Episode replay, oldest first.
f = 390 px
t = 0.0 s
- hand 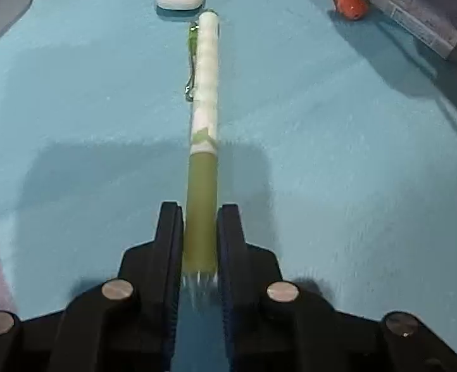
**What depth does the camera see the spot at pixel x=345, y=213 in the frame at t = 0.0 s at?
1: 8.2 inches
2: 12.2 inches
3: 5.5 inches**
3

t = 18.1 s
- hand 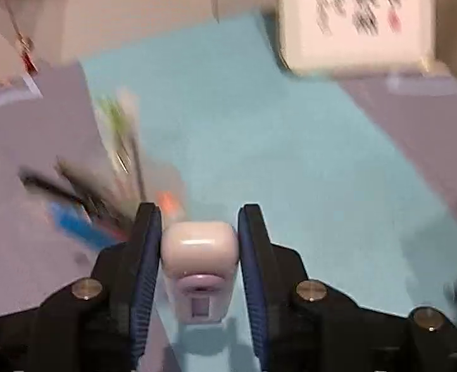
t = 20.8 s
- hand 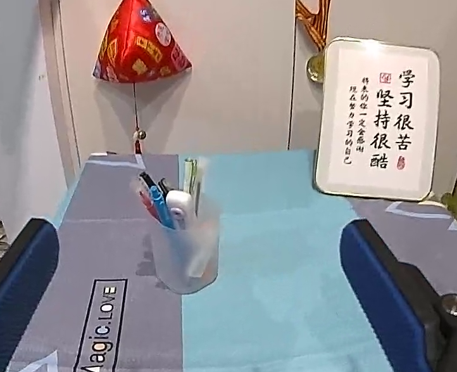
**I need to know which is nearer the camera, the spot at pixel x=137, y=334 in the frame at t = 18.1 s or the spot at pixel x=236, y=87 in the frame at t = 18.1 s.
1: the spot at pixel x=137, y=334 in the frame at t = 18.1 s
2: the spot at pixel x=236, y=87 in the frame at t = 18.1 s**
1

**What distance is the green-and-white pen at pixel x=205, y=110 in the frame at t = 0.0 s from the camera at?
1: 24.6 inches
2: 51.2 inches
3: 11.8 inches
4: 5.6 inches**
4

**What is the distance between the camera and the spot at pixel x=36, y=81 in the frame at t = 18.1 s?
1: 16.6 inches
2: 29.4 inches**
1

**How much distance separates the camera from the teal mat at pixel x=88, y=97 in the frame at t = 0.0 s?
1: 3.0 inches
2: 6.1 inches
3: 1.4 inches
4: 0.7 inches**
2

